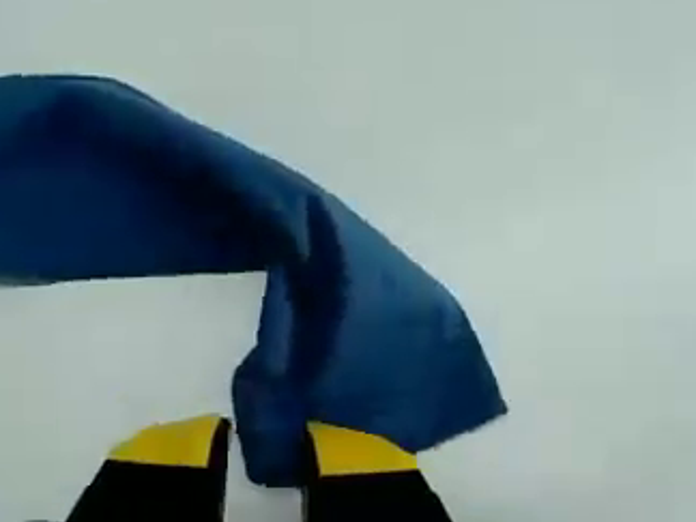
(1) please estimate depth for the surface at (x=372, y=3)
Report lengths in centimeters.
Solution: 18.8 cm.
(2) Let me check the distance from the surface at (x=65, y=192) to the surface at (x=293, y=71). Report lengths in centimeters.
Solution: 11.4 cm.
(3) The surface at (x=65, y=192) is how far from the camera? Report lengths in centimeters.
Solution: 17.0 cm.
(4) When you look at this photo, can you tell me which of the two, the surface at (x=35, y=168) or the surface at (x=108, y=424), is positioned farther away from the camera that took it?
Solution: The surface at (x=35, y=168).
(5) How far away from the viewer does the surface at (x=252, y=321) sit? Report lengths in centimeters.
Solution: 14.5 cm.
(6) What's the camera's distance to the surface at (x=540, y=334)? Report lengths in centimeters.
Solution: 13.4 cm.
